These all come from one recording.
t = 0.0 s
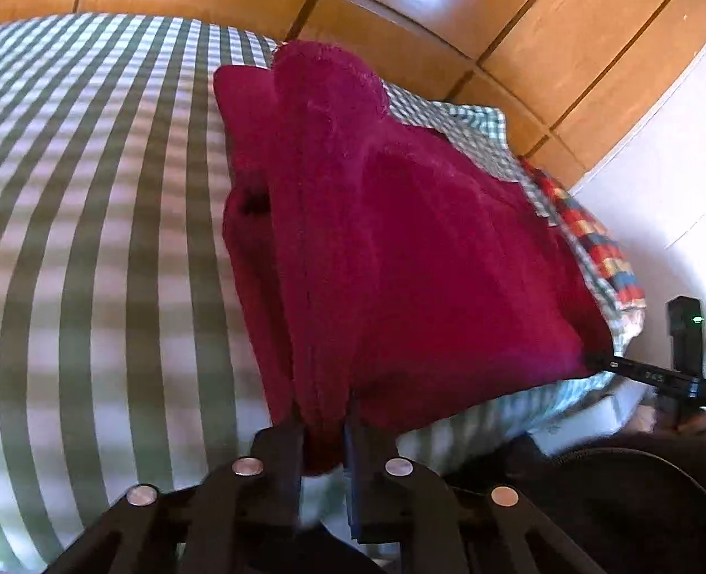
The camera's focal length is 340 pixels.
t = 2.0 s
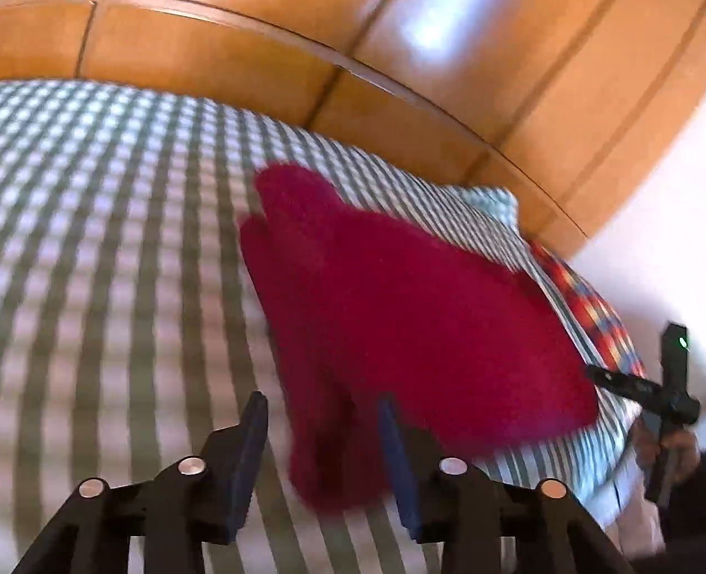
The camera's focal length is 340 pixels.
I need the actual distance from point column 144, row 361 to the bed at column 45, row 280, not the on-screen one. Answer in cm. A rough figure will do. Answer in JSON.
{"result_cm": 9}
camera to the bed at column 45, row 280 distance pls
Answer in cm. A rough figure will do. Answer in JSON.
{"result_cm": 15}
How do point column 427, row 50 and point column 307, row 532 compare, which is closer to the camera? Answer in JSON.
{"result": "point column 307, row 532"}
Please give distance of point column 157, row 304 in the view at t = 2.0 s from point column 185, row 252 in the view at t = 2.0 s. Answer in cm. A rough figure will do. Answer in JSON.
{"result_cm": 5}
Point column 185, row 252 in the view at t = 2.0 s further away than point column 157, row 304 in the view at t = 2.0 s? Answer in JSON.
{"result": true}
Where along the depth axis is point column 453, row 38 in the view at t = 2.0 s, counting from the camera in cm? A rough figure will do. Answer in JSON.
{"result_cm": 46}
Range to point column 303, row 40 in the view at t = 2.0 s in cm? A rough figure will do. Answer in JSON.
{"result_cm": 41}
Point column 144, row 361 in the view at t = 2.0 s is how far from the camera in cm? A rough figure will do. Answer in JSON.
{"result_cm": 16}
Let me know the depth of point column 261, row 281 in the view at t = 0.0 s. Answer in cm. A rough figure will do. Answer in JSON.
{"result_cm": 15}
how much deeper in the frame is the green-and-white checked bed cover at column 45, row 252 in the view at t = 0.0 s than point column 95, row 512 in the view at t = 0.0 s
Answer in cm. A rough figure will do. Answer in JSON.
{"result_cm": 4}
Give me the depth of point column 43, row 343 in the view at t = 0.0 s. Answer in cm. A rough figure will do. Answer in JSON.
{"result_cm": 9}
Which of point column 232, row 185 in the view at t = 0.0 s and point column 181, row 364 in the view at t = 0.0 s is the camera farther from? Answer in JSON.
{"result": "point column 232, row 185 in the view at t = 0.0 s"}
